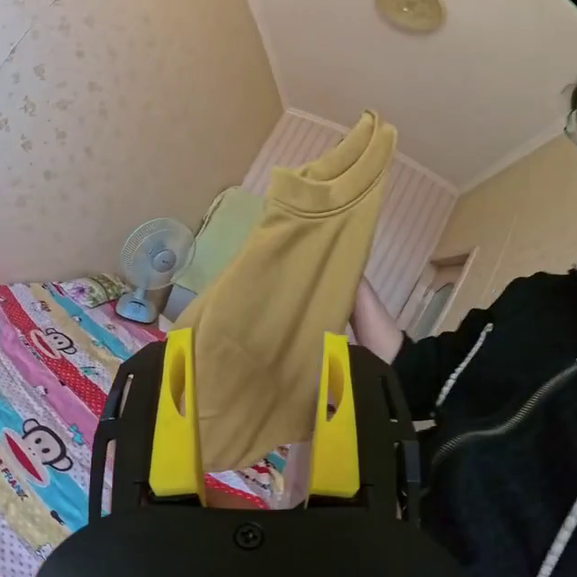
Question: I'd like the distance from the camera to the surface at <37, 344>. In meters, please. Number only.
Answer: 0.633

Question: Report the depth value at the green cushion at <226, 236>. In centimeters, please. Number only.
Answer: 222.0

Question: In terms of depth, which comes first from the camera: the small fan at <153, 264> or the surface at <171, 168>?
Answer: small fan at <153, 264>

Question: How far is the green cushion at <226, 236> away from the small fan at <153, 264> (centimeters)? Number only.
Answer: 106.1

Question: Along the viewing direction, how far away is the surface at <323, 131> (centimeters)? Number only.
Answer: 256.6

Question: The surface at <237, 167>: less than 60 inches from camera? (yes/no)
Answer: No

